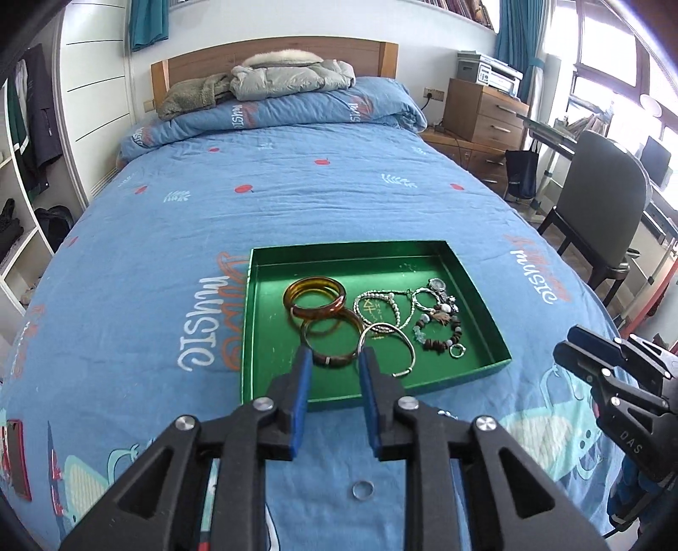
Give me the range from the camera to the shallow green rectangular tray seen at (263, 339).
0.292m
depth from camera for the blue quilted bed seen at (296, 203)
0.509m
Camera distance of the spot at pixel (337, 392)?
0.254m
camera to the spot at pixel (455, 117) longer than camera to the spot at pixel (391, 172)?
yes
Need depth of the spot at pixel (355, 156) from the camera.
0.738m
